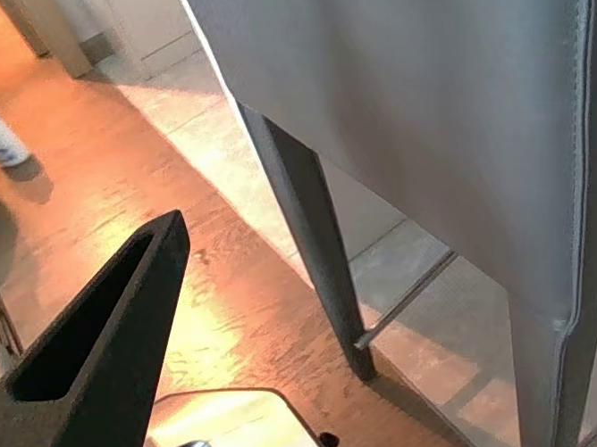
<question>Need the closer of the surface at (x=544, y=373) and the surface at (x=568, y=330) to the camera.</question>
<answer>the surface at (x=568, y=330)</answer>
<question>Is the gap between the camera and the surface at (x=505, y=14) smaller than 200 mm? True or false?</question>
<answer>true</answer>
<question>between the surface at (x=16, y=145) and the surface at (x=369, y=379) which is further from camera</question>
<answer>the surface at (x=16, y=145)</answer>
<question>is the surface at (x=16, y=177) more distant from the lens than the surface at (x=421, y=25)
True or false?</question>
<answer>true</answer>
